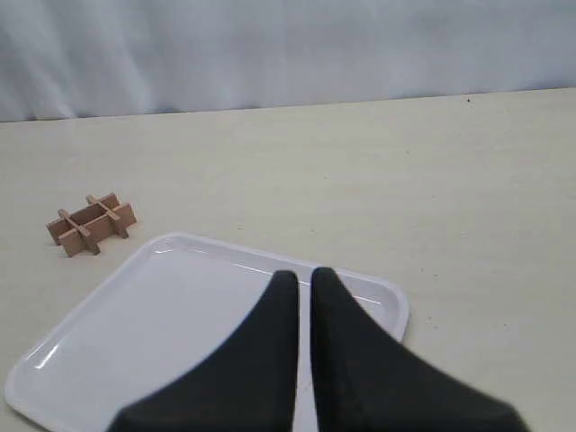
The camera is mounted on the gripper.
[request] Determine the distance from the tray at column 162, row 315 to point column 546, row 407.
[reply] 27.8 cm
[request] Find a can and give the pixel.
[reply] No can in view, so I can't say.
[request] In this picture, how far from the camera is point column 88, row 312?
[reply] 37.8 cm
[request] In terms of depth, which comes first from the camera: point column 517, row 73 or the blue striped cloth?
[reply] I don't see the blue striped cloth anywhere in the frame.
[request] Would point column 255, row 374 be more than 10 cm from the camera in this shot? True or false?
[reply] False
